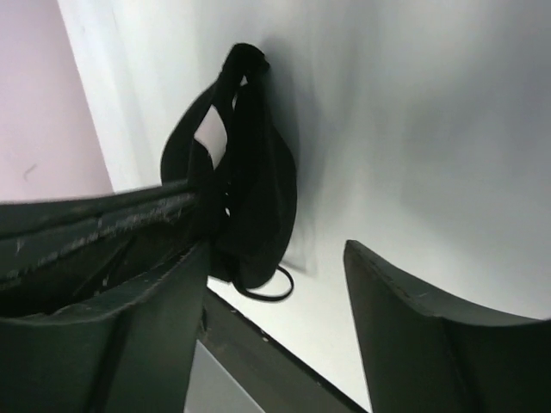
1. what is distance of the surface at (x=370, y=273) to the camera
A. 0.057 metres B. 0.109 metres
B.
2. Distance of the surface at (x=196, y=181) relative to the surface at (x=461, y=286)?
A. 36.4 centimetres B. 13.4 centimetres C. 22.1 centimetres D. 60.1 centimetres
B.
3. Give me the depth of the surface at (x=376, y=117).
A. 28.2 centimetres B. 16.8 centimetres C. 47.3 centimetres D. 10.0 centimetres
B.
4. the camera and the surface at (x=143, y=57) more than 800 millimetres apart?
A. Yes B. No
B.
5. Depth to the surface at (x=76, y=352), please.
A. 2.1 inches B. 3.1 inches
A.
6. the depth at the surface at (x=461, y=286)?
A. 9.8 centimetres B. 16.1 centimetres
B.
